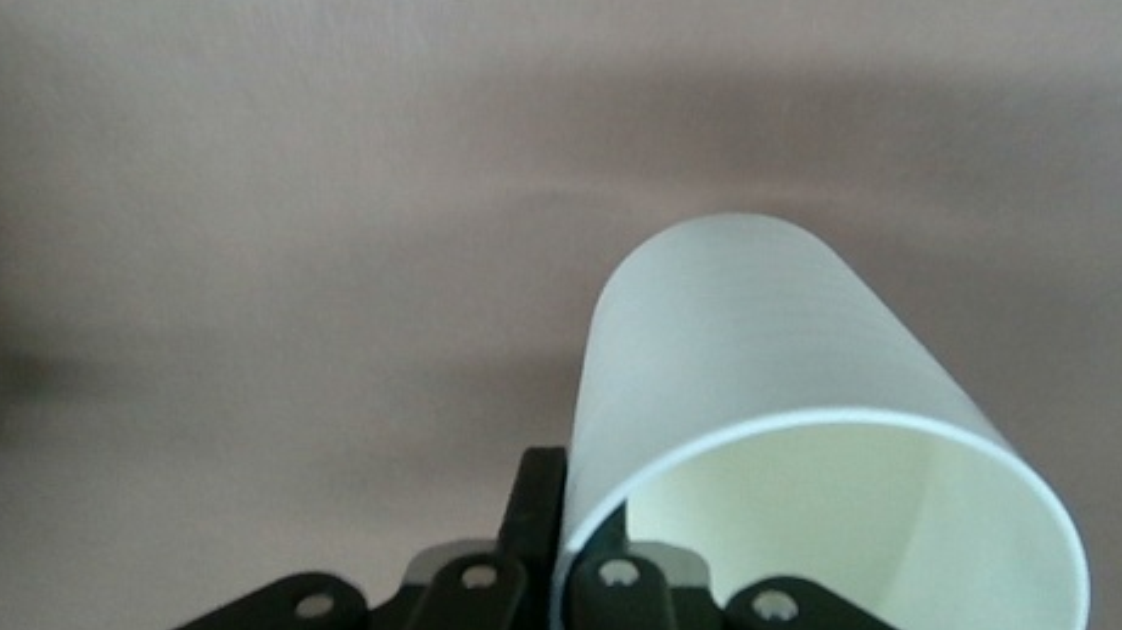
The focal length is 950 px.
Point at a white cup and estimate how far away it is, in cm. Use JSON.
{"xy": [772, 424], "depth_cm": 11.5}
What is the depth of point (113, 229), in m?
0.24
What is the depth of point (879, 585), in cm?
16.5
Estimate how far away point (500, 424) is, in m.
0.25
